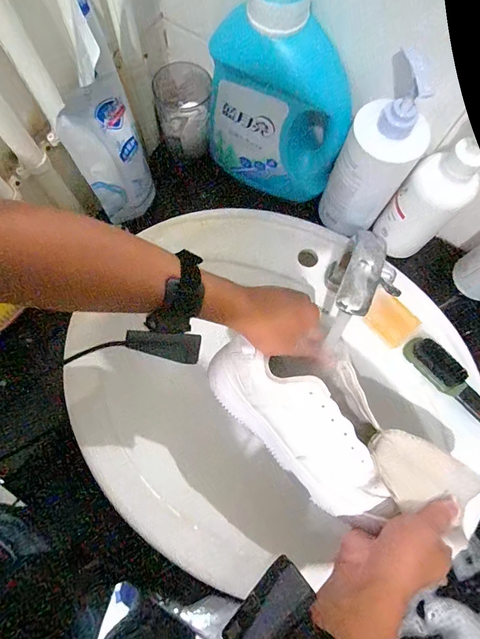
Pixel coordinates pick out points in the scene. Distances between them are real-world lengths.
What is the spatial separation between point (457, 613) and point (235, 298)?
17.03 inches

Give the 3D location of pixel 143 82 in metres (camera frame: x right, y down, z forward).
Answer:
(-0.128, -0.314, 0.488)

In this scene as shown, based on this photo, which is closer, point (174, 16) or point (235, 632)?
point (235, 632)

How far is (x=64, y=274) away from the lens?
0.282m

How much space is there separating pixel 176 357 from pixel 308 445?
0.516ft

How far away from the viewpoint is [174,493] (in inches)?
17.63

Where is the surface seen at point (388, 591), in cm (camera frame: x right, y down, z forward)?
(11.6, 21.2, 28.8)

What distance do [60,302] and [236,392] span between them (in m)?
0.201

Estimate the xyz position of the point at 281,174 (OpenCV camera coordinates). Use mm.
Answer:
(56, -196, 498)

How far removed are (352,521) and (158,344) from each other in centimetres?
25.3

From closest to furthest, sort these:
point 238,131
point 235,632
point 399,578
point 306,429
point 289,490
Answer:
point 235,632, point 399,578, point 306,429, point 238,131, point 289,490

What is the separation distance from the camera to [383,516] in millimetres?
345

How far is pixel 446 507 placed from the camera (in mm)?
355

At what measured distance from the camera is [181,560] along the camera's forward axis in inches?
15.95

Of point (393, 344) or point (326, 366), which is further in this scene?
point (393, 344)

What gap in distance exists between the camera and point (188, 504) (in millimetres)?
446

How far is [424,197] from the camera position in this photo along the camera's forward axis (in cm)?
41.8

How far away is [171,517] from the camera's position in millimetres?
431

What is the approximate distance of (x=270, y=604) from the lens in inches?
10.48

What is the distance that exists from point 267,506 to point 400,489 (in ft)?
0.732

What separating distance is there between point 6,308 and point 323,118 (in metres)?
0.446

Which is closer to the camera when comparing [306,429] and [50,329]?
[306,429]

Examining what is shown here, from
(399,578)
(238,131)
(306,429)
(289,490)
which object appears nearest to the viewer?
(399,578)
